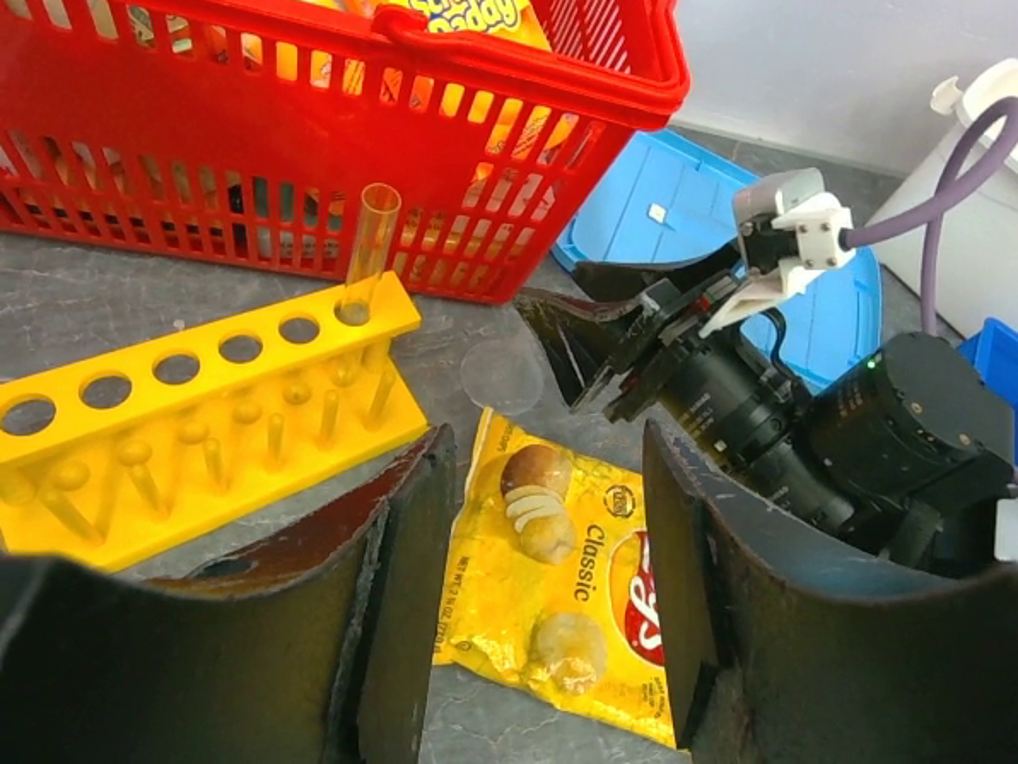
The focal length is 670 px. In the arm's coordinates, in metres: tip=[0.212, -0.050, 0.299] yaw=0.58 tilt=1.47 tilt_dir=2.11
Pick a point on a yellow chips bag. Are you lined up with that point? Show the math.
Yellow chips bag: at (549, 609)
Where the gripper would land if it went straight down: (395, 657)
Offset right in the image ~ 0.088 m
Offset up in the image ~ 0.032 m
Image right, in the arm's axes = (cos(yaw), sin(yaw)) = (cos(0.58), sin(0.58)) = (0.836, 0.548)
Image up, in the arm's axes = (-sin(yaw), cos(yaw)) = (-0.548, 0.836)
Move = offset right * image right + offset up * image up = 0.088 * (0.836, 0.548) + 0.032 * (-0.548, 0.836) = (0.056, 0.075) m
New position = tip + move = (0.212, -0.050) + (0.056, 0.075) = (0.268, 0.025) m
Length of the move = sqrt(0.056**2 + 0.075**2) = 0.094 m
Lined up (within 0.02 m)? 0.094 >= 0.02, so no
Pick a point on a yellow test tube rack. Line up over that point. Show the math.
Yellow test tube rack: at (248, 405)
Where the gripper would land if it went straight down: (395, 657)
Offset right in the image ~ -0.107 m
Offset up in the image ~ 0.142 m
Image right, in the arm's axes = (cos(yaw), sin(yaw)) = (cos(0.58), sin(0.58)) = (0.836, 0.548)
Image up, in the arm's axes = (-sin(yaw), cos(yaw)) = (-0.548, 0.836)
Move = offset right * image right + offset up * image up = -0.107 * (0.836, 0.548) + 0.142 * (-0.548, 0.836) = (-0.167, 0.060) m
New position = tip + move = (0.212, -0.050) + (-0.167, 0.060) = (0.045, 0.010) m
Length of the move = sqrt((-0.167)**2 + 0.060**2) = 0.177 m
Already lined up (within 0.02 m)? 0.177 >= 0.02, so no
